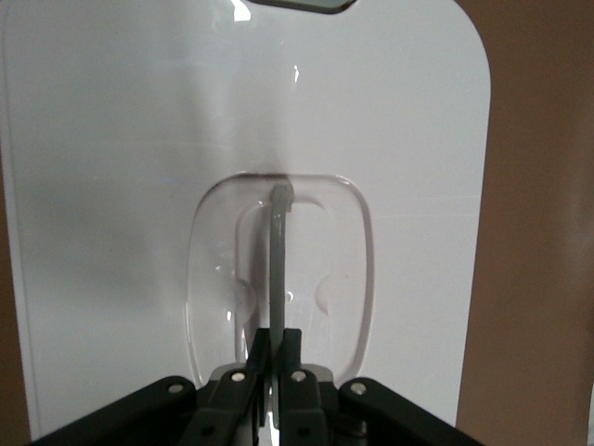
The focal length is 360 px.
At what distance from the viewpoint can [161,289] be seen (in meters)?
0.19

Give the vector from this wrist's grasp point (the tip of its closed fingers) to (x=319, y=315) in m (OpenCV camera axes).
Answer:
(0.022, -0.009, 0.054)

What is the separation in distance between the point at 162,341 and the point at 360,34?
0.20m

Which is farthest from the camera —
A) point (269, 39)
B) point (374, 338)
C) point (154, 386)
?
point (374, 338)

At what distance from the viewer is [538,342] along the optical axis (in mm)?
483

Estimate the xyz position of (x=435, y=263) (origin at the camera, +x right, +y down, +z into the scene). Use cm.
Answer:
(9.6, 2.6, 25.4)

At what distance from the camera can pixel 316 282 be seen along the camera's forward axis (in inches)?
8.39

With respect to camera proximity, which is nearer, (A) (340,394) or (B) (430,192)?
(A) (340,394)

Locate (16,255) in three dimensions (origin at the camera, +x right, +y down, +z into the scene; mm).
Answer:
(-138, 14, 173)

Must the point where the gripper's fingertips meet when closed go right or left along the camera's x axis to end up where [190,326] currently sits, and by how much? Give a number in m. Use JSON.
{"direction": "left", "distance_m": 0.049}

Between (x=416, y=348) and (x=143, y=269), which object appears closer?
(x=143, y=269)

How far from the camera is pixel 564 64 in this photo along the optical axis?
0.38 m

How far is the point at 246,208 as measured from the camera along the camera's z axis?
19.0 centimetres

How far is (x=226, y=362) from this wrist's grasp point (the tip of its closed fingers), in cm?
4.9

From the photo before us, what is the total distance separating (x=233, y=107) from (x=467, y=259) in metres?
0.20

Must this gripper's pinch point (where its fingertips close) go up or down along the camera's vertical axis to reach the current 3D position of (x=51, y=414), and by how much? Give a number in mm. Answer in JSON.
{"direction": "down", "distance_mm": 40}

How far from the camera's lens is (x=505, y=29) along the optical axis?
35.5cm

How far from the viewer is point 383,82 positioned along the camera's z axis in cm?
20.6

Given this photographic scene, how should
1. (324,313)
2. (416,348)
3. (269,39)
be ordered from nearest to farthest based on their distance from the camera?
(269,39), (324,313), (416,348)

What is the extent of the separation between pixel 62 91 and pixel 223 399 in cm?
14.5

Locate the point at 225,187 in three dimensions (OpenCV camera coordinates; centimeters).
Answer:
(-3.9, -2.1, 18.8)

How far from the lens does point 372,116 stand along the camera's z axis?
0.686ft

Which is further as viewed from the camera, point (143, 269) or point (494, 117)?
point (494, 117)

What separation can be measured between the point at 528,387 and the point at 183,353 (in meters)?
0.52

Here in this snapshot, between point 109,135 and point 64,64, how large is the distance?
1.28 inches

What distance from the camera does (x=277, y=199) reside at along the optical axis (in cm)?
18.7

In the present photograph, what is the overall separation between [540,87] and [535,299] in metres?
0.26
